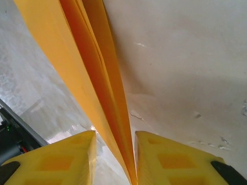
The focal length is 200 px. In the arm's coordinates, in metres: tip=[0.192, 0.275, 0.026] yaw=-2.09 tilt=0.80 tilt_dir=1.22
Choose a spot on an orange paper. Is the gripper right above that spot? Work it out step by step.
Orange paper: pixel (53, 32)
Spot straight below the gripper: (116, 140)
Offset right in the image ≈ -0.063 m
Offset up in the image ≈ 0.032 m
Image right, in the arm's axes = (cos(yaw), sin(yaw)) = (cos(-2.09), sin(-2.09)) = (-0.496, -0.868)
Image up, in the arm's axes = (-sin(yaw), cos(yaw)) = (0.868, -0.496)
Move = offset right × image right + offset up × image up = -0.063 × (-0.496, -0.868) + 0.032 × (0.868, -0.496) = (0.059, 0.039) m
New position = tip + move = (0.192, 0.275) + (0.059, 0.039) = (0.251, 0.314) m
Length of the move = √(0.059² + 0.039²) = 0.071 m
Lined up (within 0.02 m)? 0.071 ≥ 0.02, so no
